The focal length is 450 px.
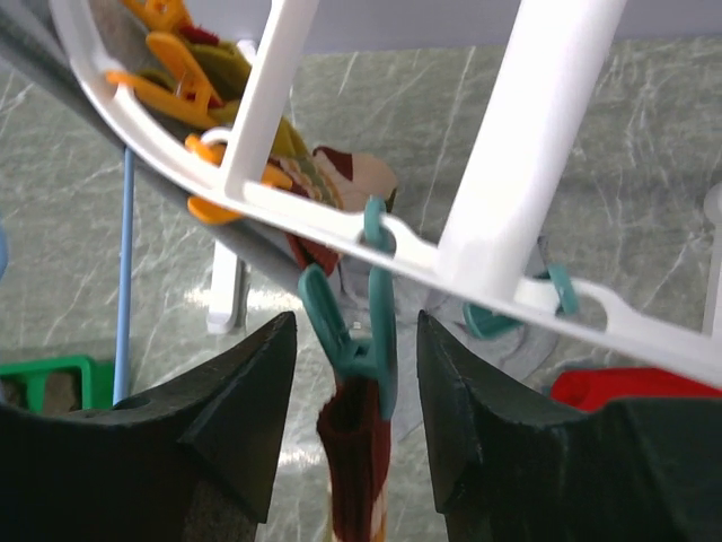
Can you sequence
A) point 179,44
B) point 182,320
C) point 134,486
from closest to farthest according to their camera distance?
point 134,486 < point 179,44 < point 182,320

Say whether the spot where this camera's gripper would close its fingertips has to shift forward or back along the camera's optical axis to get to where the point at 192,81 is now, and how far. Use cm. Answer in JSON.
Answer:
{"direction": "forward", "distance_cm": 5.2}

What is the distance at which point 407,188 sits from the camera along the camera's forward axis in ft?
1.778

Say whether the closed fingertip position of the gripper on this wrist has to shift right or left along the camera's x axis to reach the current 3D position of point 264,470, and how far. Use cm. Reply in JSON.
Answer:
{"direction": "left", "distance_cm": 2.0}

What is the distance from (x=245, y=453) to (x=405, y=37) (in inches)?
22.47

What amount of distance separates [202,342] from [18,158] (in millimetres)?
390

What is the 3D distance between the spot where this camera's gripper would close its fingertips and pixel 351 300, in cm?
29.3

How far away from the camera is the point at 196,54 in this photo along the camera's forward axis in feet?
0.673

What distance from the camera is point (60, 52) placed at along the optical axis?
0.154 m

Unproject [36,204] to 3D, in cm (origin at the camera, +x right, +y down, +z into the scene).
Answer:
(-46.2, -8.8, 60.9)

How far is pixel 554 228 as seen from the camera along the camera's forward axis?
1.681 feet

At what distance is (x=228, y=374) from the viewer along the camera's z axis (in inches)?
3.60

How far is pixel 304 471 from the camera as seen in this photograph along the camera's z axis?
51.0cm

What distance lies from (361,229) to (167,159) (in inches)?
2.76

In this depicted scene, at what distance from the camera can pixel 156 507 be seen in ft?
0.196

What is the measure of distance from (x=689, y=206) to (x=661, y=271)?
8.3 centimetres

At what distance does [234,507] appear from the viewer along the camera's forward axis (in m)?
0.084

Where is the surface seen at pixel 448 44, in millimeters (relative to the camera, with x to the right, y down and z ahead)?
(100, -284, 560)

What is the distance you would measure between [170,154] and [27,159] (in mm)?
645

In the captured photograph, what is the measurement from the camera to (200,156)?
143 mm

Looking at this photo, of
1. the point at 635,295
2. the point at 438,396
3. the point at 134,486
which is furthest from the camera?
the point at 635,295

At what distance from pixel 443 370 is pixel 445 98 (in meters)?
0.520

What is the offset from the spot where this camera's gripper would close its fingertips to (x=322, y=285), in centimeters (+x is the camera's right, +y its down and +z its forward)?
(-1.0, -1.3, -1.0)

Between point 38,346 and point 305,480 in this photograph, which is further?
point 38,346

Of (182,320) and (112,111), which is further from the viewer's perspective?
(182,320)

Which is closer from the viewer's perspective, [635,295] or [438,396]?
[438,396]

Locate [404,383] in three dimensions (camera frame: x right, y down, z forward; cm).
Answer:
(3.9, 12.9, 50.0)
